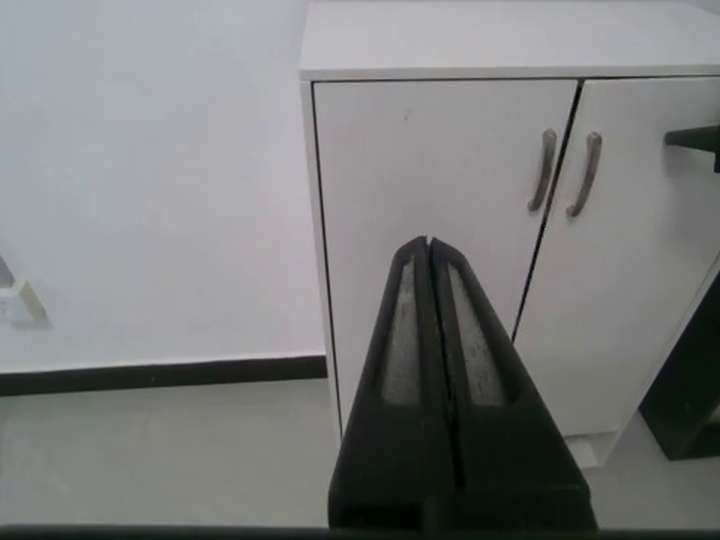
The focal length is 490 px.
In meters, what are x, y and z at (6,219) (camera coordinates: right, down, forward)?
(-0.645, -0.091, 0.925)

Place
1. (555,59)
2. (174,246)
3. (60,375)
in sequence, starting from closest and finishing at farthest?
(555,59)
(174,246)
(60,375)

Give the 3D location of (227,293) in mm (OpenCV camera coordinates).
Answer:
(-284, 51, 1068)

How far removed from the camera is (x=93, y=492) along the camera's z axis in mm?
1050

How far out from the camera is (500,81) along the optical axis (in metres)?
0.488

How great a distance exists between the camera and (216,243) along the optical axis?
983 mm

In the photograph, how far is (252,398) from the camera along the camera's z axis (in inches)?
47.28

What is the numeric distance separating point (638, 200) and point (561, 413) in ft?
1.556

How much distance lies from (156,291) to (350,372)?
1.708 ft

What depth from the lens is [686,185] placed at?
58.6 centimetres

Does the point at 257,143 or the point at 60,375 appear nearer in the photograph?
the point at 257,143

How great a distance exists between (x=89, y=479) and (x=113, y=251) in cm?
50.7

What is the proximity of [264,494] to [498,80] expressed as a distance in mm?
932

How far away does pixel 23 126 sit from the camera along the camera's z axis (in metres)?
0.817

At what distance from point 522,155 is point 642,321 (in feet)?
1.291

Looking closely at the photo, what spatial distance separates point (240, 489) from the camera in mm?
1048

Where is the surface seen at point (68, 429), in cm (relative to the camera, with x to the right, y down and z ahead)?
(-67.4, 37.1, 115.5)

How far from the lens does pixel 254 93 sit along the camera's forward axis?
31.42 inches

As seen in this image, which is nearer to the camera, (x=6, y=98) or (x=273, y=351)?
(x=6, y=98)

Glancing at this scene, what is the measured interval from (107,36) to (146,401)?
821 mm

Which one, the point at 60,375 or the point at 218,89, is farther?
the point at 60,375

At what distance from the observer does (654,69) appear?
19.36 inches

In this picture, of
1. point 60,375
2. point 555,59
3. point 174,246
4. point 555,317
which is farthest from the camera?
point 60,375
